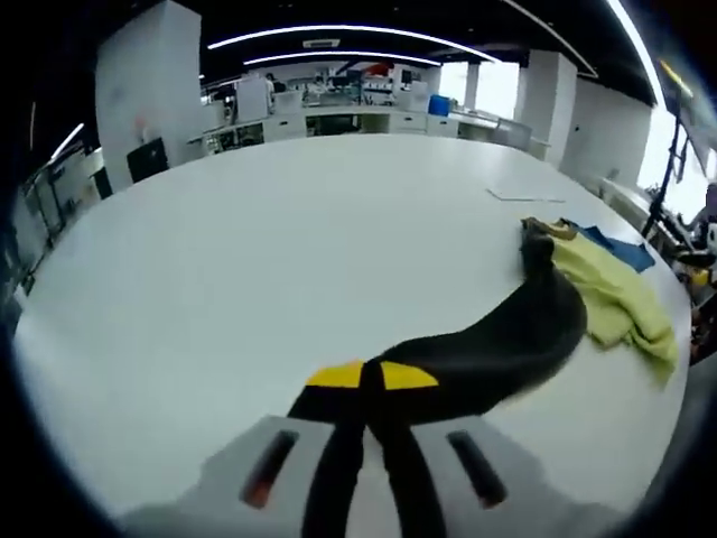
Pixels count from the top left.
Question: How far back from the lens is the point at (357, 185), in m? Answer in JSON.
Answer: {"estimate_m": 0.416}

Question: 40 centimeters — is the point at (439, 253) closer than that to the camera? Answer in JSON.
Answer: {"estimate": true}

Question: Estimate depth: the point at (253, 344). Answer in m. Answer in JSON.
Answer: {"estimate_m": 0.173}

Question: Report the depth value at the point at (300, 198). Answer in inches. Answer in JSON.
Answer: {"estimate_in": 14.6}

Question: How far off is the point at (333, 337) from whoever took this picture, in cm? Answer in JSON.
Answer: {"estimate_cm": 18.4}

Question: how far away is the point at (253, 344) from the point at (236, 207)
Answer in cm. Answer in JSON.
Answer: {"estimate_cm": 27.7}

